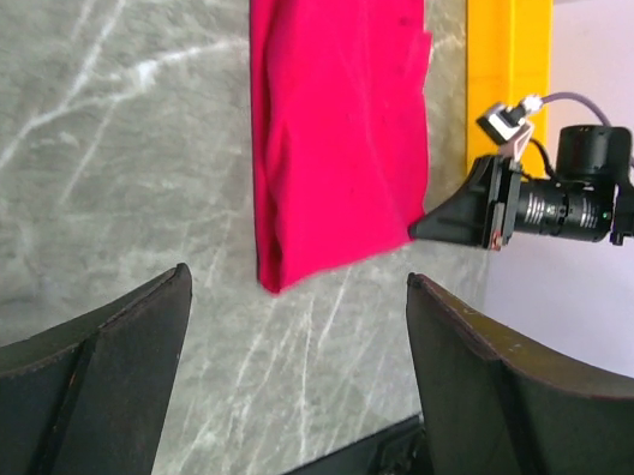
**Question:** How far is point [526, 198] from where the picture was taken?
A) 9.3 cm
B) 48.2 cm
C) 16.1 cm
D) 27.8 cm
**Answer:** B)

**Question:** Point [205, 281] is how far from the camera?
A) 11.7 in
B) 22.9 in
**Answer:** A)

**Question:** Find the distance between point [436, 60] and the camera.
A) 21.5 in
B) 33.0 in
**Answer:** A)

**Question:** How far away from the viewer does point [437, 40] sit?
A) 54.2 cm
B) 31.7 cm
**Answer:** A)

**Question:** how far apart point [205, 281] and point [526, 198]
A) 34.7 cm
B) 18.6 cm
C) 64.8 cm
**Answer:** A)

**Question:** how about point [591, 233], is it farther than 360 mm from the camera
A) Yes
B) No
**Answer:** A)

